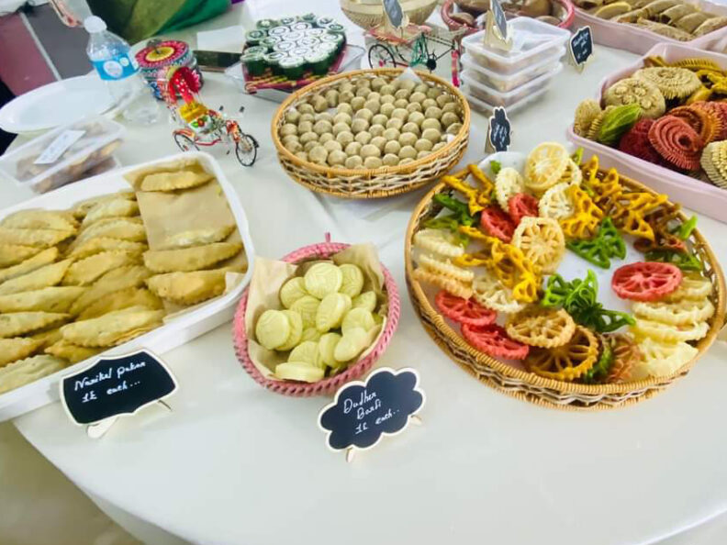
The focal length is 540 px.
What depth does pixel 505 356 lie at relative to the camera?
0.69 metres

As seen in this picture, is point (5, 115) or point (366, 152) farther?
point (5, 115)

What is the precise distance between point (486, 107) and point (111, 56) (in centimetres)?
83

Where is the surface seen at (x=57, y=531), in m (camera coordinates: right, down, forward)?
(-0.49, 0.42, 0.92)

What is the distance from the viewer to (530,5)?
1408mm

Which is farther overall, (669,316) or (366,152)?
(366,152)

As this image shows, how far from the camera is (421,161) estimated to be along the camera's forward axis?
0.90 m

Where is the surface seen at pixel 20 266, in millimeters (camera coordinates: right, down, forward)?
(-528, -10, 886)

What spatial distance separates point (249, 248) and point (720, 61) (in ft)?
3.59

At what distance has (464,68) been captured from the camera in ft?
3.99

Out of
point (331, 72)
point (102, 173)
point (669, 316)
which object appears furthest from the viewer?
point (331, 72)

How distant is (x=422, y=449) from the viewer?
665 millimetres

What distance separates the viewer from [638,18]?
4.50ft

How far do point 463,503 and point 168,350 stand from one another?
1.52ft

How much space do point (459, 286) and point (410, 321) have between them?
0.10 meters

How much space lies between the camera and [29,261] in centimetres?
89

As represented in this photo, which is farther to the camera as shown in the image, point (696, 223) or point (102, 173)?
point (102, 173)

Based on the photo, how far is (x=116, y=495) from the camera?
2.17 ft

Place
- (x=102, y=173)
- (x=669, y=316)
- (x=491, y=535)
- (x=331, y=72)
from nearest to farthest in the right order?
(x=491, y=535)
(x=669, y=316)
(x=102, y=173)
(x=331, y=72)

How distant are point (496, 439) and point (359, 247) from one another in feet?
1.05

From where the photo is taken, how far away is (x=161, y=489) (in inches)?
26.0

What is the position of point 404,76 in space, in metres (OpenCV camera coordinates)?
(0.09, -0.40, 1.12)

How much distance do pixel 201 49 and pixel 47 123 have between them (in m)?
0.44
